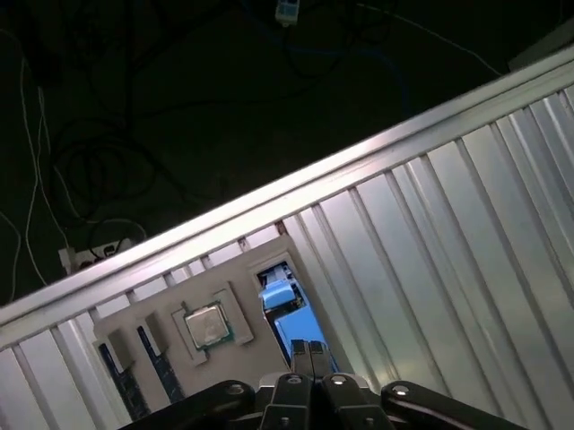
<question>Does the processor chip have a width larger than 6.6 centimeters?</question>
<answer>no</answer>
